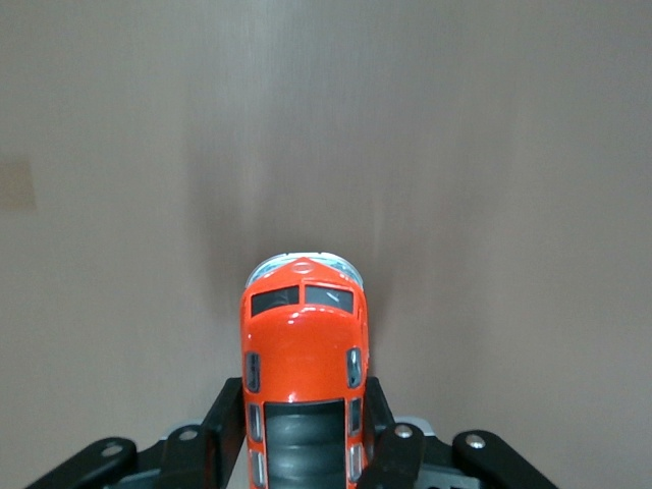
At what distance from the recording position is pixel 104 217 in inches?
6.51

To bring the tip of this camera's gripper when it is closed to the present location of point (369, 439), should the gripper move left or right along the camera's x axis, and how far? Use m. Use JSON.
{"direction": "right", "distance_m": 0.023}

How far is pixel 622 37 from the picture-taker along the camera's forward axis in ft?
0.55

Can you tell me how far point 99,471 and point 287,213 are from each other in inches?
4.25

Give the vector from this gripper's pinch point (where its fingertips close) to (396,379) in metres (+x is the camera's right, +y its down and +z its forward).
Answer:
(0.042, -0.002, 0.018)

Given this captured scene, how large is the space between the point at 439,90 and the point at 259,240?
100 mm

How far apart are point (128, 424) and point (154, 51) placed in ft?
0.53

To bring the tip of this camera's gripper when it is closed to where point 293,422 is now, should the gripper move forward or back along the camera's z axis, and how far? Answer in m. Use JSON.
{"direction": "back", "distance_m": 0.031}

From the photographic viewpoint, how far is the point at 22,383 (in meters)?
0.17

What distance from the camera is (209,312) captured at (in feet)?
0.57

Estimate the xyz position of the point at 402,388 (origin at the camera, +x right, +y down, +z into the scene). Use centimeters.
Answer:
(3.4, 6.5, 18.3)

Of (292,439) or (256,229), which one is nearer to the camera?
(292,439)

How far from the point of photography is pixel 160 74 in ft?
0.52

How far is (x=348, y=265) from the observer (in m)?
0.16

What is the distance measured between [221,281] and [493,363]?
0.428 ft

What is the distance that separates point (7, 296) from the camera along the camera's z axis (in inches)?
6.60

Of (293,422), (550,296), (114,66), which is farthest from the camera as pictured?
(550,296)

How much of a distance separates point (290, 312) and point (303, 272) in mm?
18

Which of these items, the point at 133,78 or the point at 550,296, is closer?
the point at 133,78

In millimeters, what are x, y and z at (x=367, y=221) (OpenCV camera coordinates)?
(16, -12, 171)

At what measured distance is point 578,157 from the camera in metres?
0.17

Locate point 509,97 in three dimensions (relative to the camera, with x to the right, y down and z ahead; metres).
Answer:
(0.077, -0.065, 0.167)

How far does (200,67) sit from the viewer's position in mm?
159

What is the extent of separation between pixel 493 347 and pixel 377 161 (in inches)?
4.00

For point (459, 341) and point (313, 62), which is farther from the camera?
point (459, 341)

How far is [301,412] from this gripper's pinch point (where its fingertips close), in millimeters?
31

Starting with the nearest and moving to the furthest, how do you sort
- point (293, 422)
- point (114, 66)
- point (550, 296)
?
point (293, 422) < point (114, 66) < point (550, 296)
